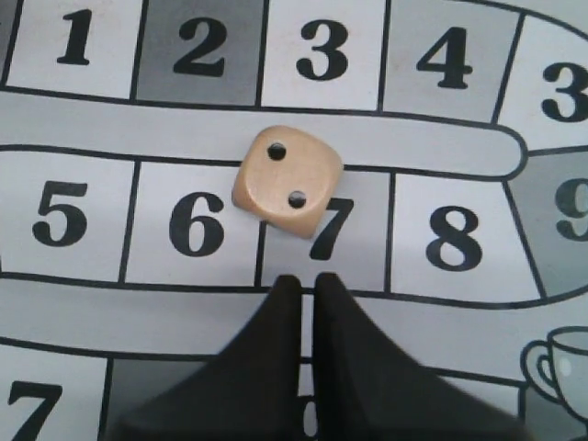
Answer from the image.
Quick sanity check: the point at (216,106) more than 10cm out from the camera? Answer in JSON.
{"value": true}
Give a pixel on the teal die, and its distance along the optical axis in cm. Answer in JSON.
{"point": null, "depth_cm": null}
which one closer to camera, the board @ (229,115) or the point at (287,129)? Answer in JSON.
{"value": "point at (287,129)"}
Point to the die, then give the depth in cm. Answer in JSON.
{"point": [286, 188], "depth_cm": 13.4}
I'd like the distance from the camera to the point at (564,64). Use cm. Answer in JSON.
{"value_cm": 16.9}
